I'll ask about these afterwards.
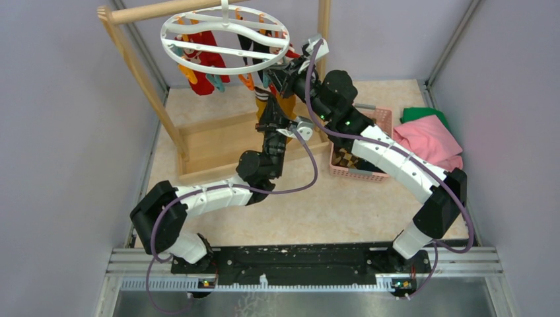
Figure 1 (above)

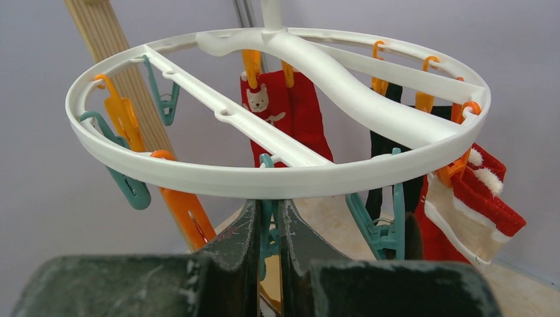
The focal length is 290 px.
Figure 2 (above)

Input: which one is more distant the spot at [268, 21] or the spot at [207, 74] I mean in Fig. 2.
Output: spot at [207, 74]
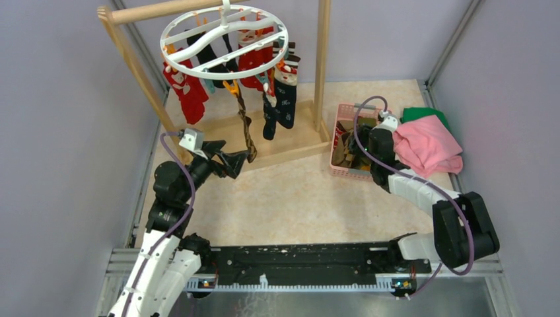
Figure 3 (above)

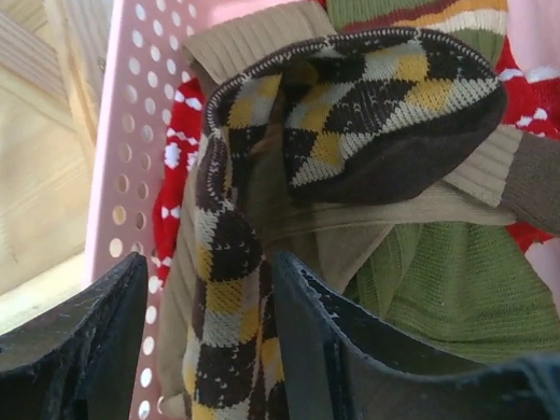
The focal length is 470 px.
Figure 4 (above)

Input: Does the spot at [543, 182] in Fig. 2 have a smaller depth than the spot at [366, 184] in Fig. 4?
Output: No
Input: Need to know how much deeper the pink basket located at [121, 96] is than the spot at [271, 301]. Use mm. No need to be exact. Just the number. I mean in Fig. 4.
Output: 40
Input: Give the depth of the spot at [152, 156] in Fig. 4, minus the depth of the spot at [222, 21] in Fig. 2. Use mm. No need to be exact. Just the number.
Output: -431
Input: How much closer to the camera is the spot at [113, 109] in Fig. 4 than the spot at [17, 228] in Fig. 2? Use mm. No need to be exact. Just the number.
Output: 306
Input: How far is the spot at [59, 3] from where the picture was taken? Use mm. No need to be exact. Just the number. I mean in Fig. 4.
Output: 268
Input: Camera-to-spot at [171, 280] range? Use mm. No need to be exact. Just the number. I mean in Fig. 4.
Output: 219
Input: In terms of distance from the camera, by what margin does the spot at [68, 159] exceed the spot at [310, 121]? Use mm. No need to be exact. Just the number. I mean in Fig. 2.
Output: 78
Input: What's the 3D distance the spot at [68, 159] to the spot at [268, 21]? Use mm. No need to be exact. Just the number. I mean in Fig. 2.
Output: 503
